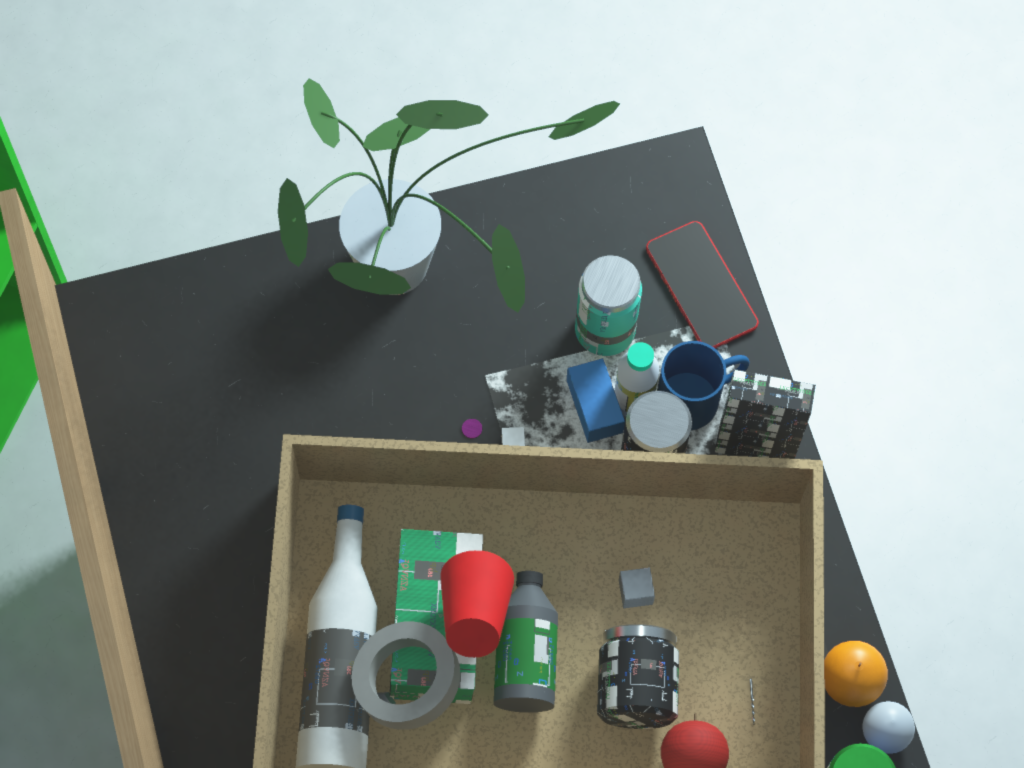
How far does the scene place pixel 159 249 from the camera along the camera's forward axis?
3.67 metres

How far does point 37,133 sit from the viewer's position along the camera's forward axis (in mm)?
3746

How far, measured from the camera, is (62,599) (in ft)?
11.30

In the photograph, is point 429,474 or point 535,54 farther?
point 535,54

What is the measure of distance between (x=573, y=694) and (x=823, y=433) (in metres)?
1.15

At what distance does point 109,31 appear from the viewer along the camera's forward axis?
3821mm

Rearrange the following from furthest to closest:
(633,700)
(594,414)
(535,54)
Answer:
(535,54) → (594,414) → (633,700)

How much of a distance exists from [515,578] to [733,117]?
1421 mm

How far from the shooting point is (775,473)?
8.274 ft

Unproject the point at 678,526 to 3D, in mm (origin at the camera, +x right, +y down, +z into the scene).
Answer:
(192, 164, 2599)

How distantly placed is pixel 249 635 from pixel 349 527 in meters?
0.17

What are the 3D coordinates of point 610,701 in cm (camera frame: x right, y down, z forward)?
(10.7, 34.3, 244.3)

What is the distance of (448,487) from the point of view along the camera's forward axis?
8.573 feet

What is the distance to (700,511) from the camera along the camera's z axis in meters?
2.61

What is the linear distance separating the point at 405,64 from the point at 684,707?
1.61 m

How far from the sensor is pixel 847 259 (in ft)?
12.06

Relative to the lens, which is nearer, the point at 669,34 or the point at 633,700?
the point at 633,700
